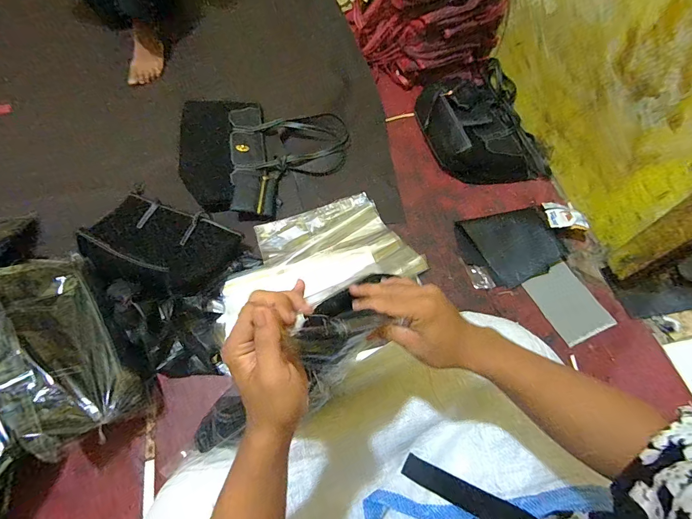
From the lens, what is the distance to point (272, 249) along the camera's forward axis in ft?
2.93

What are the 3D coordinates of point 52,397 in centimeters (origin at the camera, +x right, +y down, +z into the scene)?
(-49.5, 23.3, 59.2)

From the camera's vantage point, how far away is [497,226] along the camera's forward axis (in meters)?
0.88

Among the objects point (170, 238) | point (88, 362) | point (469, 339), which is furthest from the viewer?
point (170, 238)

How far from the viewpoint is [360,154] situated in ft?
3.41

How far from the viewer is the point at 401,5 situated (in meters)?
1.10

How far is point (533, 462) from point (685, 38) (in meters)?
0.76

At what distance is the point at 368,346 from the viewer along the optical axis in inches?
14.44

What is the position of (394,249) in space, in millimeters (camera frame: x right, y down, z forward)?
(122, -24, 880)

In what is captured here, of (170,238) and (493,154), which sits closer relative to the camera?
(170,238)

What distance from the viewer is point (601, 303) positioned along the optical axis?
2.748 feet

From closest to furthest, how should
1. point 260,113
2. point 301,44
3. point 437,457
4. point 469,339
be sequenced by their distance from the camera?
point 469,339 → point 437,457 → point 260,113 → point 301,44

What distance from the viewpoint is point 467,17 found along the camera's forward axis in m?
1.06

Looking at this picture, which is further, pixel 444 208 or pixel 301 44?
pixel 301 44

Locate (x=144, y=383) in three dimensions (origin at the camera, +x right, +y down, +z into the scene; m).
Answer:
(-0.406, 0.249, 0.705)

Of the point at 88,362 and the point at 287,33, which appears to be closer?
the point at 88,362

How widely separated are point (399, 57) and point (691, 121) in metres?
0.85

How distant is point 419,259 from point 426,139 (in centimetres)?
43.4

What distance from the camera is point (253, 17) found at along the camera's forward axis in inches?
58.14

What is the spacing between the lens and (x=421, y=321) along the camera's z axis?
0.35 meters

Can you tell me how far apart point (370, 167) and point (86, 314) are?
76.8 centimetres

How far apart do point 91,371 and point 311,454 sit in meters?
0.45

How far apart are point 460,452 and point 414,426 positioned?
0.07m
